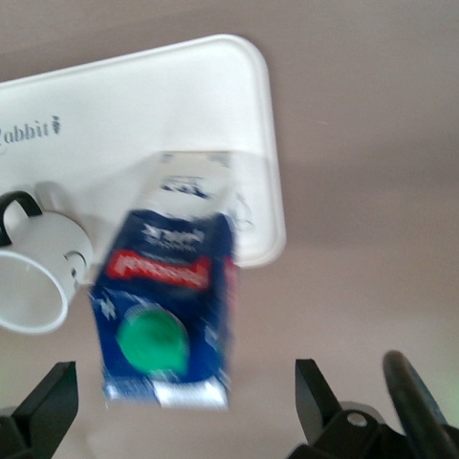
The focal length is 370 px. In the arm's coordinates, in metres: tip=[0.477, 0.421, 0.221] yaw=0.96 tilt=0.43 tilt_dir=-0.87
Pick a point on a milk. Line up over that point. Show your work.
Milk: at (165, 306)
Spot straight below the gripper: (191, 339)
Offset right in the picture ≈ -0.014 m
Offset up in the picture ≈ 0.011 m
Picture right, in the arm's axes = (cos(yaw), sin(yaw)) = (cos(0.96), sin(0.96)) = (0.574, 0.819)
Picture up, in the arm's axes = (-sin(yaw), cos(yaw)) = (-0.819, 0.574)
Move = offset right × picture right + offset up × picture up = -0.014 × (0.574, 0.819) + 0.011 × (-0.819, 0.574) = (-0.017, -0.005) m
Goal = tip + move = (0.477, 0.421) + (-0.017, -0.005) = (0.460, 0.416) m
Length of the move = √((-0.017)² + (-0.005)²) = 0.018 m
Lined up before moving (within 0.02 m)? 0.018 < 0.02, so yes
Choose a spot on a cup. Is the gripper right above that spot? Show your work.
Cup: at (21, 277)
Spot straight below the gripper: (191, 339)
Offset right in the picture ≈ -0.192 m
Offset up in the picture ≈ -0.085 m, ignoring height (the point only appears above the landing spot because of the viewpoint)
Picture right, in the arm's axes = (cos(yaw), sin(yaw)) = (cos(0.96), sin(0.96)) = (0.574, 0.819)
Picture up, in the arm's axes = (-sin(yaw), cos(yaw)) = (-0.819, 0.574)
Move = offset right × picture right + offset up × picture up = -0.192 × (0.574, 0.819) + (-0.085) × (-0.819, 0.574) = (-0.041, -0.206) m
Goal = tip + move = (0.477, 0.421) + (-0.041, -0.206) = (0.436, 0.215) m
Length of the move = √((-0.041)² + (-0.206)²) = 0.210 m
Lined up (within 0.02 m)? 0.210 ≥ 0.02, so no
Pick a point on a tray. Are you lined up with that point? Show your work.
Tray: at (123, 106)
Spot straight below the gripper: (191, 339)
Offset right in the picture ≈ -0.087 m
Offset up in the picture ≈ 0.066 m
Picture right, in the arm's axes = (cos(yaw), sin(yaw)) = (cos(0.96), sin(0.96)) = (0.574, 0.819)
Picture up, in the arm's axes = (-sin(yaw), cos(yaw)) = (-0.819, 0.574)
Move = offset right × picture right + offset up × picture up = -0.087 × (0.574, 0.819) + 0.066 × (-0.819, 0.574) = (-0.104, -0.033) m
Goal = tip + move = (0.477, 0.421) + (-0.104, -0.033) = (0.373, 0.388) m
Length of the move = √((-0.104)² + (-0.033)²) = 0.109 m
Lined up (within 0.02 m)? 0.109 ≥ 0.02, so no
